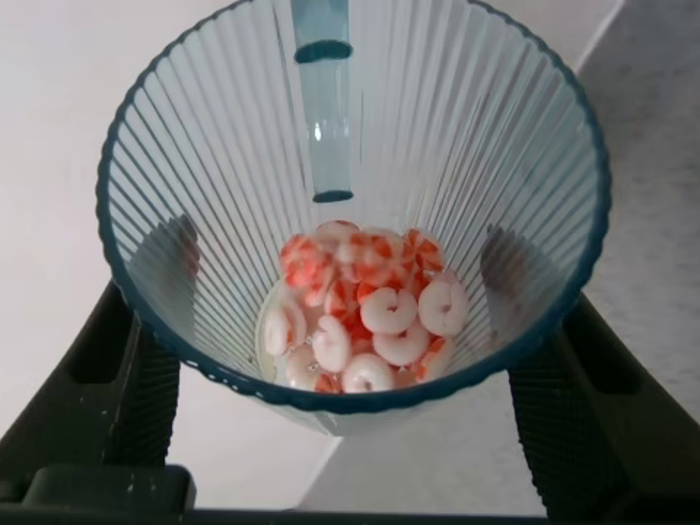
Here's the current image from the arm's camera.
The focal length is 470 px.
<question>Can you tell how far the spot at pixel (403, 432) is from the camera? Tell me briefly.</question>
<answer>About 52.5 centimetres from the camera.</answer>
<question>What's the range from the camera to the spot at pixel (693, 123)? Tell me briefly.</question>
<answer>The depth is 22.8 centimetres.</answer>
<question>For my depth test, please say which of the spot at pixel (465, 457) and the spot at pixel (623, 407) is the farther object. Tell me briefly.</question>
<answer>The more distant is the spot at pixel (465, 457).</answer>
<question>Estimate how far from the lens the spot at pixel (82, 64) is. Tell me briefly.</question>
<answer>The depth is 26.1 centimetres.</answer>
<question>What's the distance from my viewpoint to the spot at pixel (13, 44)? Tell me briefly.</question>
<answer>25.2 centimetres, roughly.</answer>
